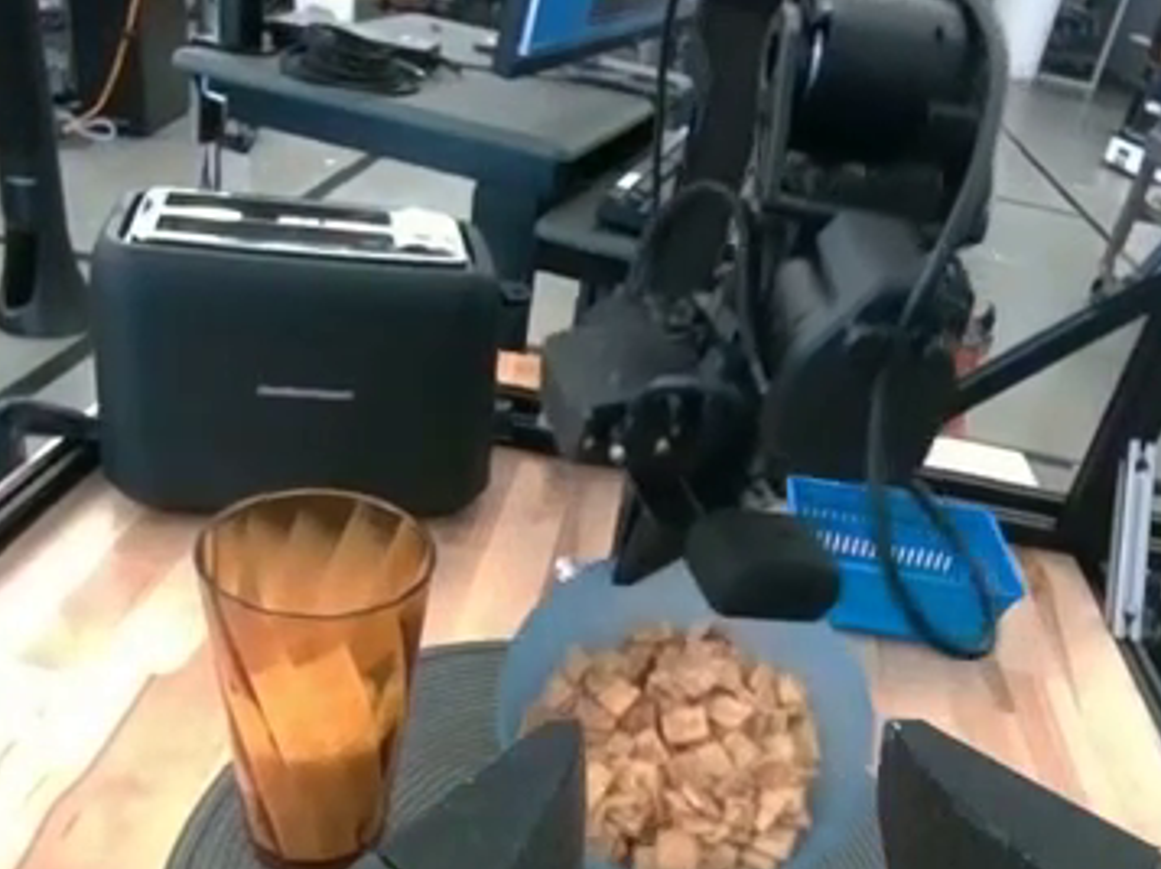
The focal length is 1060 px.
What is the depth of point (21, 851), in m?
0.45
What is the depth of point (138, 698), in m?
0.54
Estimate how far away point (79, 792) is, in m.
0.48
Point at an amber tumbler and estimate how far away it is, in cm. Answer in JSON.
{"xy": [317, 558], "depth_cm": 44.5}
